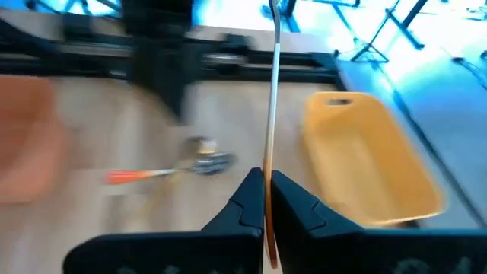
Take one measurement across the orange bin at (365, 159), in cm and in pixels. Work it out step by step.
Physical size ~ 14.3 cm
Edge pixels: (320, 189), (405, 135)
Size in pixels = sqrt((405 - 320)**2 + (189 - 135)**2) = 101 px
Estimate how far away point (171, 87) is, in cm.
22.2
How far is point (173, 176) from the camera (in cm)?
34.1
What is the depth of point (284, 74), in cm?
49.0
